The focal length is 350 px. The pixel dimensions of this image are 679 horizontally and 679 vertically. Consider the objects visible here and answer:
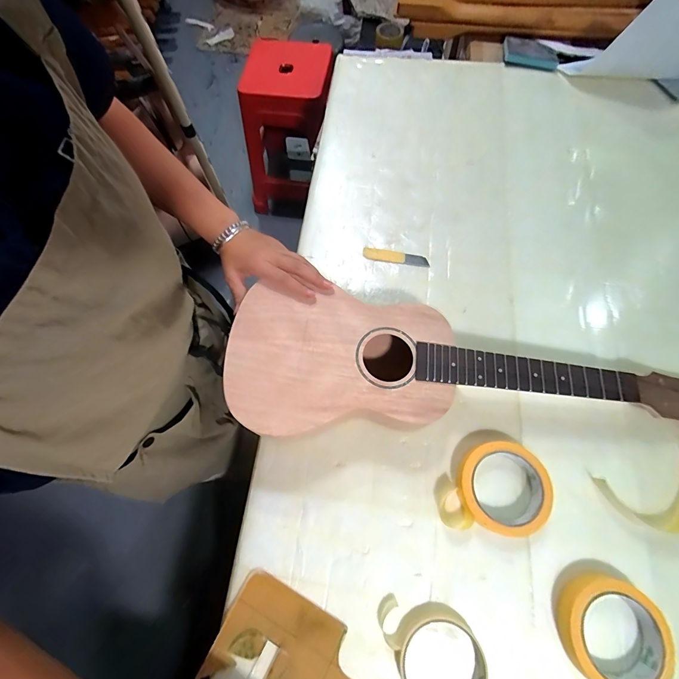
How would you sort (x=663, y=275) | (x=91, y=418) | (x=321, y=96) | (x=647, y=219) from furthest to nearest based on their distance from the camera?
(x=321, y=96) → (x=647, y=219) → (x=663, y=275) → (x=91, y=418)

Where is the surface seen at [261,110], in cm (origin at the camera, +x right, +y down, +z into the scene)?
(-25.5, -74.6, 112.8)

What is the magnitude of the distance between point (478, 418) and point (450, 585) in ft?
0.622

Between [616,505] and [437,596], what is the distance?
0.759 ft

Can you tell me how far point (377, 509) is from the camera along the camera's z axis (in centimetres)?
41.0

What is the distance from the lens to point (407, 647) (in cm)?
35.7

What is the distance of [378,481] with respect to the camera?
0.419 metres

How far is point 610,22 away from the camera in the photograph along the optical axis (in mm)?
712

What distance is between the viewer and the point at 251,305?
423 millimetres

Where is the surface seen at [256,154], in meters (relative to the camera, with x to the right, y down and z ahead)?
(-0.303, -0.678, 1.270)

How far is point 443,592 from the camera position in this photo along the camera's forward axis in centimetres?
37.7

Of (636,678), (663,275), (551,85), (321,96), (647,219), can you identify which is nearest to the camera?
(636,678)

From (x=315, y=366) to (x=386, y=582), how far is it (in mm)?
251

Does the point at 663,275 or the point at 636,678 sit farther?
the point at 663,275

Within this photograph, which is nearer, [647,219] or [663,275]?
[663,275]

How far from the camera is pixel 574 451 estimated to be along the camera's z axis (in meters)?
0.424

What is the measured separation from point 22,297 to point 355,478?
1.186 ft

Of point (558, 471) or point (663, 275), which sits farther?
point (663, 275)

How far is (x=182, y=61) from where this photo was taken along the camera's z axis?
187.8cm

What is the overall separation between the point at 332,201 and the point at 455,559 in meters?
0.539

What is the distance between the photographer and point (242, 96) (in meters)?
1.091

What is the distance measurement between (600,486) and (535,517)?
0.092 m

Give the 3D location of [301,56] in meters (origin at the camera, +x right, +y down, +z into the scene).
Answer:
(-0.125, -0.914, 1.122)
